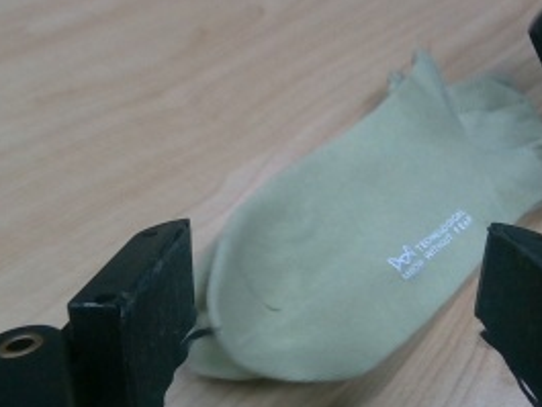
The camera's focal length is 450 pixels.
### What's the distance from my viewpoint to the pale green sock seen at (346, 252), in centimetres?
Depth: 16.3 cm.

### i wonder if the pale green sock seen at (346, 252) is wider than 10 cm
no

